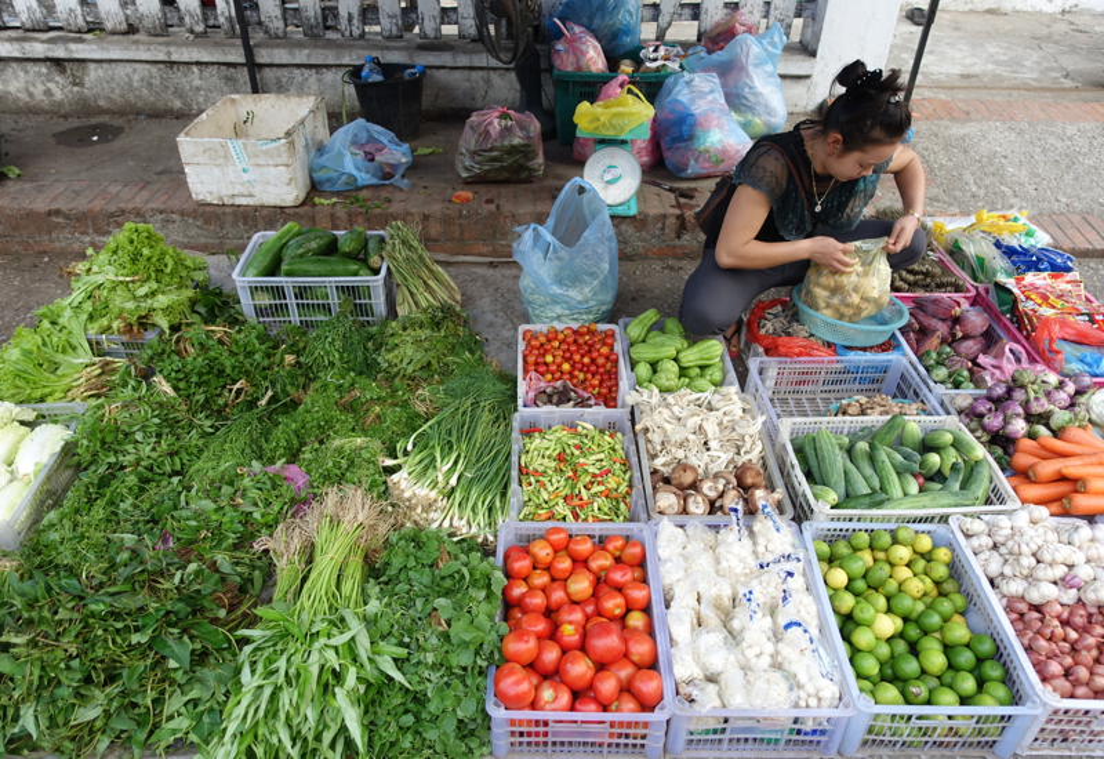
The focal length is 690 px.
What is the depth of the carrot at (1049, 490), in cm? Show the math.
Edge pixels: (1016, 494), (1076, 490)
Physical span ≈ 23.2 cm
Span in pixels = √((1076 − 1016)² + (494 − 490)²) = 60 px
Depth = focal length × physical span ÷ span in pixels = 690 × 23.2 ÷ 60 = 266.8 cm
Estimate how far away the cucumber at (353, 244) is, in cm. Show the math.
Edge pixels: (355, 226), (355, 258)
Physical span ≈ 17.2 cm
Span in pixels = 258 − 226 = 32 px
Depth = focal length × physical span ÷ span in pixels = 690 × 17.2 ÷ 32 = 370.9 cm
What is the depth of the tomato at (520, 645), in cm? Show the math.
Edge pixels: (501, 646), (538, 646)
Physical span ≈ 11.1 cm
Span in pixels = 538 − 501 = 37 px
Depth = focal length × physical span ÷ span in pixels = 690 × 11.1 ÷ 37 = 207.0 cm
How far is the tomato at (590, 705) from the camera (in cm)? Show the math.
Edge pixels: (573, 705), (604, 706)
Physical span ≈ 9.0 cm
Span in pixels = √((604 − 573)² + (706 − 705)²) = 31 px
Depth = focal length × physical span ÷ span in pixels = 690 × 9.0 ÷ 31 = 200.3 cm
